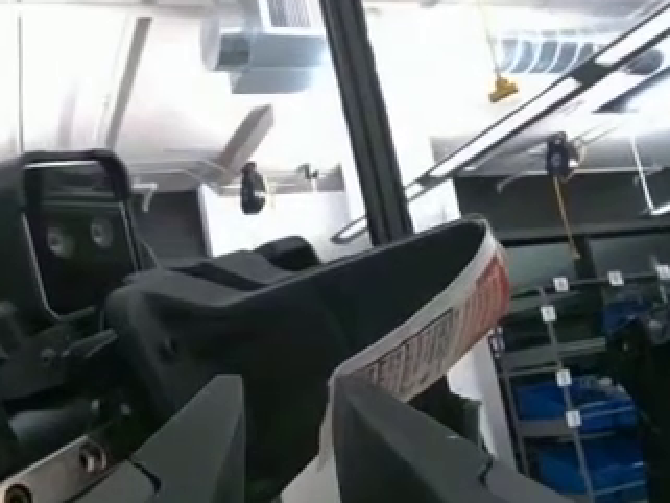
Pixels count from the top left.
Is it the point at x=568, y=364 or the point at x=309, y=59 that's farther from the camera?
point at x=568, y=364
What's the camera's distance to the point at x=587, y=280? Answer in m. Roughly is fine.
5.4
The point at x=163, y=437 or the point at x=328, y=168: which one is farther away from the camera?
point at x=328, y=168
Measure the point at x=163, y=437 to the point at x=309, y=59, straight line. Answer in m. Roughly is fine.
3.3
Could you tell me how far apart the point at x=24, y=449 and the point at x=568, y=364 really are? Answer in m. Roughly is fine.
5.1
